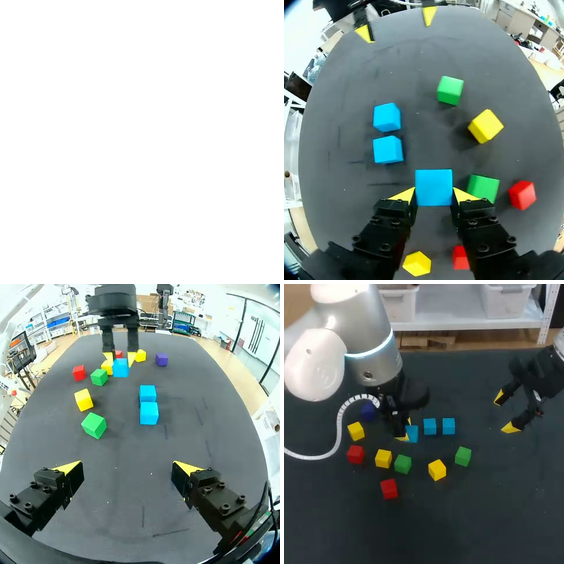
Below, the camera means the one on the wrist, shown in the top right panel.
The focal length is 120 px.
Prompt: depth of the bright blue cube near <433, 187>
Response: 99 millimeters.

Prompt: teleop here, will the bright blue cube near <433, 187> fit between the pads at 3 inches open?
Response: Yes.

